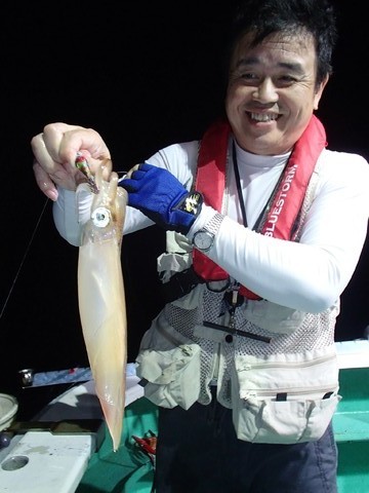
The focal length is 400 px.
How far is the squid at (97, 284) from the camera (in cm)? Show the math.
Opposite edges: (110, 169), (115, 450)
Actual size ≈ 38.4 cm
Apparent size = sqrt((115 - 110)^2 + (450 - 169)^2) = 281 px
Depth = focal length * actual size / apparent size = 400 * 38.4 / 281 = 54.7 cm
